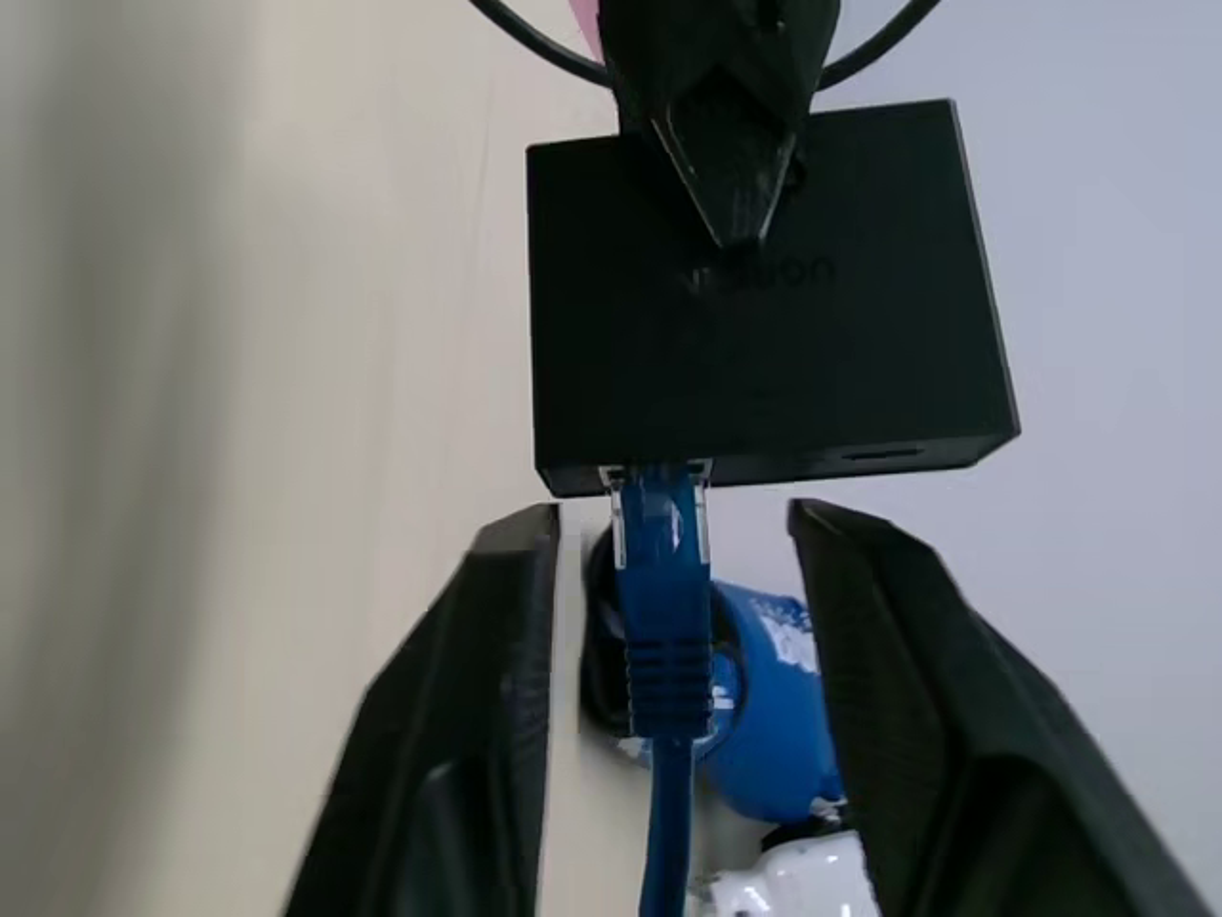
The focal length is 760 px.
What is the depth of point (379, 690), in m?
0.067
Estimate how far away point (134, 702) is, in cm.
19.8
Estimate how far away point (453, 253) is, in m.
0.399
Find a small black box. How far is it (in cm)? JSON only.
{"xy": [837, 352], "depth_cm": 10.0}
